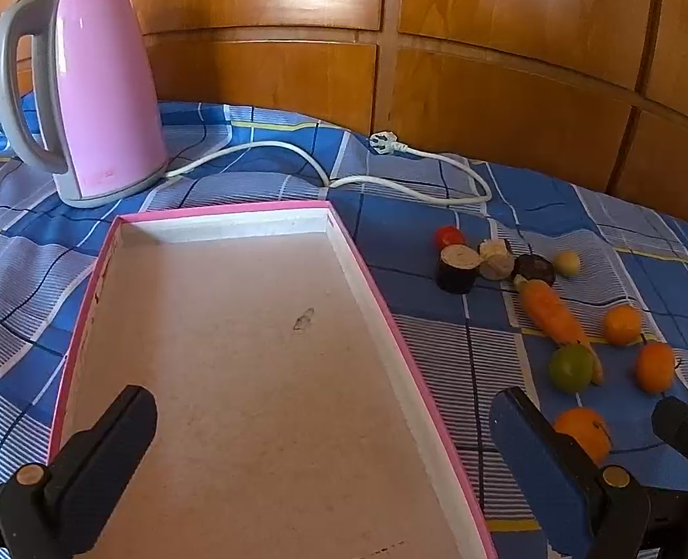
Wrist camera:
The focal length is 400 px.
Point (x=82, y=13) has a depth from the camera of 25.0cm.
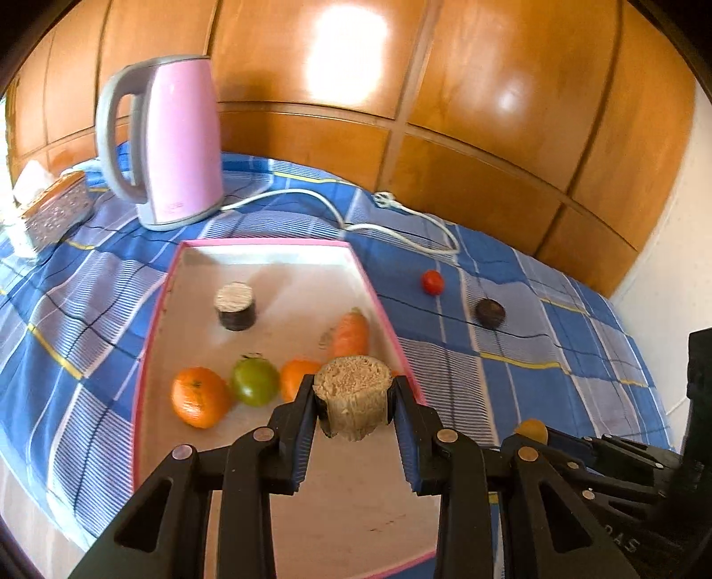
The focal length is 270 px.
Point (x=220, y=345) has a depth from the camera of 20.0cm.
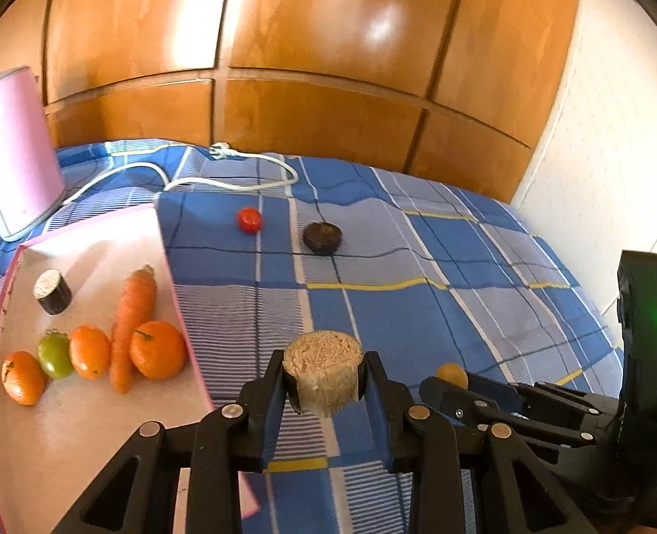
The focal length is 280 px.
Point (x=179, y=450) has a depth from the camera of 5.8cm.
